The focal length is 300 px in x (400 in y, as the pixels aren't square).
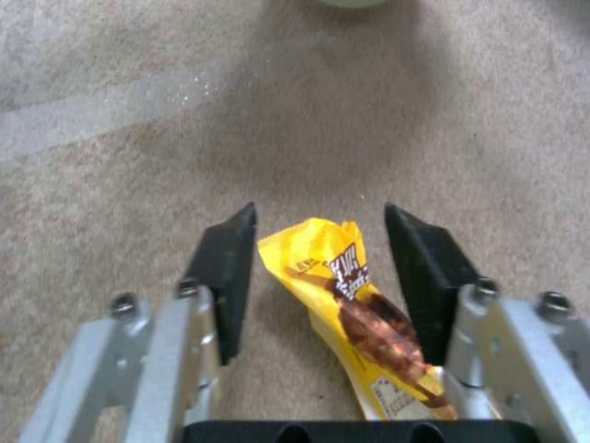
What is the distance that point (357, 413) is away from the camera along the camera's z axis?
0.175 m

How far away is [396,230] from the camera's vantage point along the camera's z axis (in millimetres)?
118
